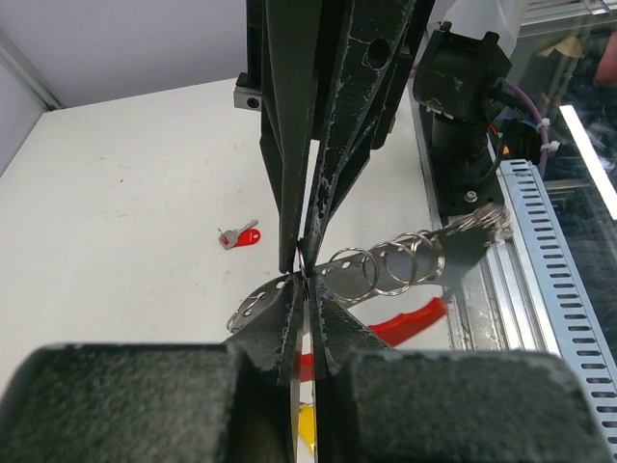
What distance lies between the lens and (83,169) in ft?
2.018

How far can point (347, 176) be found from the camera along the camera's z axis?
171 millimetres

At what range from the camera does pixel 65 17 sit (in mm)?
660

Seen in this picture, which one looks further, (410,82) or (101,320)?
(410,82)

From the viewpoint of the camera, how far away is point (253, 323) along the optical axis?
0.093m

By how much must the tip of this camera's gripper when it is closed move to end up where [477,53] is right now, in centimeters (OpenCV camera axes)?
(15.6, -18.6, 19.6)

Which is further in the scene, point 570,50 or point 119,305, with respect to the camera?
point 570,50

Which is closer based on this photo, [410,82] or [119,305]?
[119,305]

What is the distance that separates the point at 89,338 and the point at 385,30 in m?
0.456

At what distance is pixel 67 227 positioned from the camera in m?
0.546

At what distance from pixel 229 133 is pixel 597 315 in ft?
1.682

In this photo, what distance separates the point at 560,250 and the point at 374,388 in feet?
1.400

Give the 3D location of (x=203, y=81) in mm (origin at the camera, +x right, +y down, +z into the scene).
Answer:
(-209, -306, 749)

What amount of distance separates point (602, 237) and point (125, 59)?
2.648 ft

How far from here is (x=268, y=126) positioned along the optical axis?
180 millimetres

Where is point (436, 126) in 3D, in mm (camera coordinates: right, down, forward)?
(147, -126, 436)

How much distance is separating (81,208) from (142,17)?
35.6 centimetres

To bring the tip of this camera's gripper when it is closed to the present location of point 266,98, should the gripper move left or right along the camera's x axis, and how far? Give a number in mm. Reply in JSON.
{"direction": "left", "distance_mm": 18}

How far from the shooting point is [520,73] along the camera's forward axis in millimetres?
634

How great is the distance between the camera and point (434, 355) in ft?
0.110

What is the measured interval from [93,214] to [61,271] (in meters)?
0.094

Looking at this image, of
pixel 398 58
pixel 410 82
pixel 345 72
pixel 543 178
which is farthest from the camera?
pixel 410 82

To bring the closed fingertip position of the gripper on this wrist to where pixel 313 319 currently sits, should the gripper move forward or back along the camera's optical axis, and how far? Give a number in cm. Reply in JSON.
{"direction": "back", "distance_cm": 5.3}

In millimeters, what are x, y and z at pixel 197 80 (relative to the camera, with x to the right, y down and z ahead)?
(-223, -308, 748)

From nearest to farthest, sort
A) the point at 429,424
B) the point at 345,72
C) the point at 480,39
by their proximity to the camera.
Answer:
1. the point at 429,424
2. the point at 345,72
3. the point at 480,39

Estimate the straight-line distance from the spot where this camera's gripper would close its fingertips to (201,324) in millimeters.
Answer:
299

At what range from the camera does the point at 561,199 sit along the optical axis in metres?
0.409
